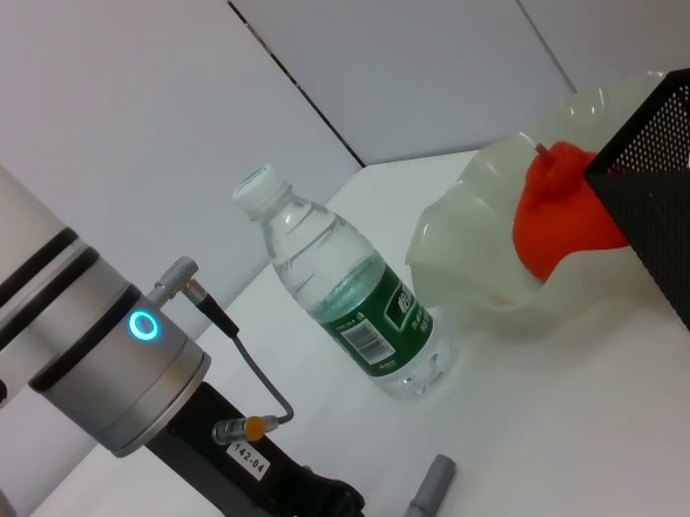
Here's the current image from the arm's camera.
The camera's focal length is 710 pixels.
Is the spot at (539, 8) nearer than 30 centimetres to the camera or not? No.
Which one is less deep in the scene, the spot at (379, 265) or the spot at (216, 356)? The spot at (379, 265) is closest.
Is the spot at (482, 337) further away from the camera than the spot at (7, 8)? No.
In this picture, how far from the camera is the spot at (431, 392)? 46.6 centimetres, roughly.
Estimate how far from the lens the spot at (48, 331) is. Its depth is about 30.0 centimetres.
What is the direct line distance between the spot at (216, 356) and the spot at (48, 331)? Around 48.3 centimetres, point to point.
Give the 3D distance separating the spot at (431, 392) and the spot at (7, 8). I get 60.8 centimetres.
